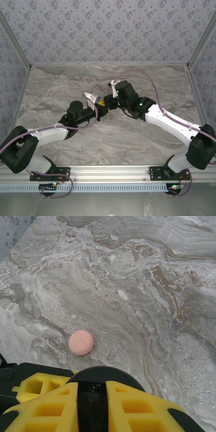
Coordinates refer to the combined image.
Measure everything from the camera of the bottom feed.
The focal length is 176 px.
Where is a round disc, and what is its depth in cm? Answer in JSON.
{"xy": [81, 342], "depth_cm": 32.8}
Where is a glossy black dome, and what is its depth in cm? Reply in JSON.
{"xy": [99, 374], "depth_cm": 10.0}
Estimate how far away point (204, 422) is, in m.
0.239
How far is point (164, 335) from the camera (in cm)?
30.5
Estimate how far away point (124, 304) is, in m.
0.356
